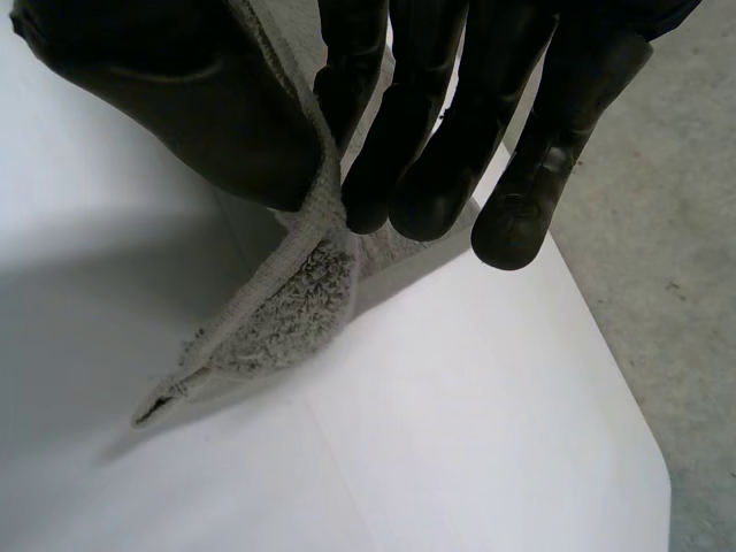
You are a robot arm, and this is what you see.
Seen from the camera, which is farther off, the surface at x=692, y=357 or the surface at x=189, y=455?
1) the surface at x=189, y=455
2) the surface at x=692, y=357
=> 2
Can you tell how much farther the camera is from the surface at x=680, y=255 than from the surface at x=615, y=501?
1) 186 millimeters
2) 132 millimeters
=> 2
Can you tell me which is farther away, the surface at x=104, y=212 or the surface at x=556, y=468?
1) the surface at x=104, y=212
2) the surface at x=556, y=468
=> 2
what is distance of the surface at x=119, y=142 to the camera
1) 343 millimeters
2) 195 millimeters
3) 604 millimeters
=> 2
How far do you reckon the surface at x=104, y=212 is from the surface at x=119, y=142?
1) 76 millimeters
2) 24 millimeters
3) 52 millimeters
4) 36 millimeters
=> 4
